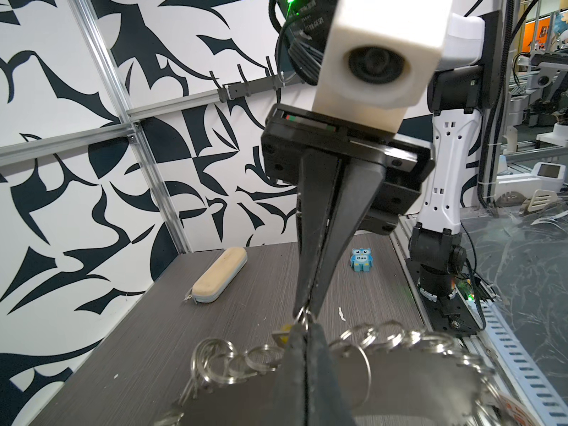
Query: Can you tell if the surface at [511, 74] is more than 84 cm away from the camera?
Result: no
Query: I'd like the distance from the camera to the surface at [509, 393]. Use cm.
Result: 31.0 cm
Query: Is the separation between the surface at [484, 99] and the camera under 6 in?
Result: no
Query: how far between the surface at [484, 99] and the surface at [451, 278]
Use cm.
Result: 29.5 cm
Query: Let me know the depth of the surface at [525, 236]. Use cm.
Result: 53.7 cm
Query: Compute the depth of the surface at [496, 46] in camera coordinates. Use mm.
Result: 305 mm
